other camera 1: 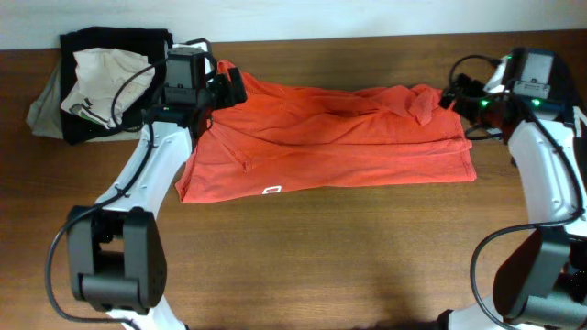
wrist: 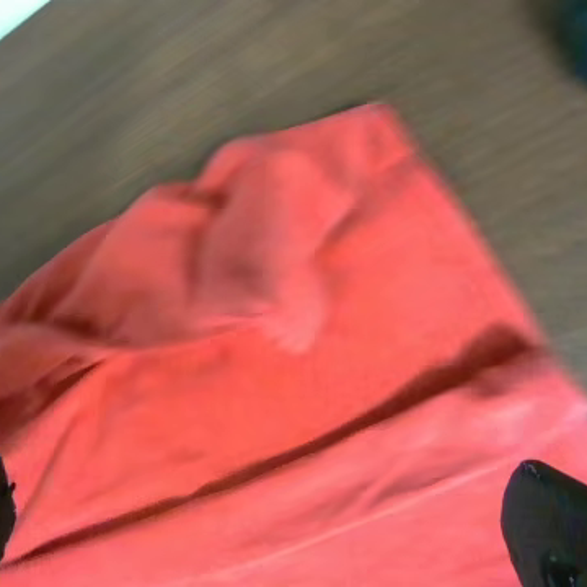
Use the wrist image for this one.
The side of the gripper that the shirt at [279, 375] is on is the right.
